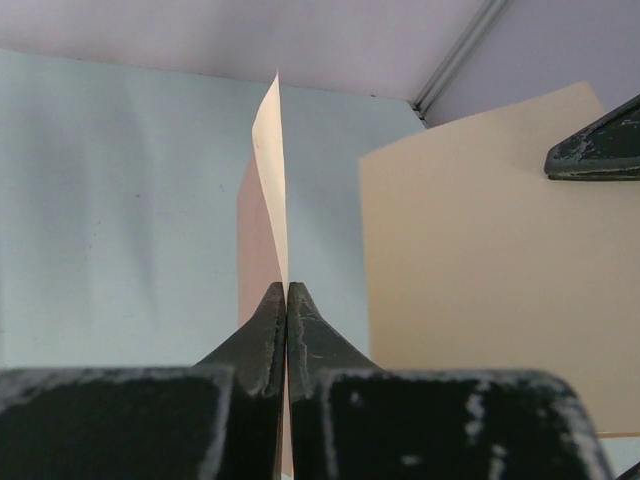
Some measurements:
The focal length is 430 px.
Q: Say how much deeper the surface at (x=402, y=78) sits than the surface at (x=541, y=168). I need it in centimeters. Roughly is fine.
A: 70
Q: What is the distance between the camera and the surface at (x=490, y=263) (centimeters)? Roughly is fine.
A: 17
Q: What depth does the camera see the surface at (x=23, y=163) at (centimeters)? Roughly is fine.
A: 44
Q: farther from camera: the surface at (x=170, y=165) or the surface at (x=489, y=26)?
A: surface at (x=489, y=26)
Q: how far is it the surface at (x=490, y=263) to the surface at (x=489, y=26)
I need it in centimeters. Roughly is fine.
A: 82
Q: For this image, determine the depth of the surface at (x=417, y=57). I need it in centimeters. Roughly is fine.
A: 85
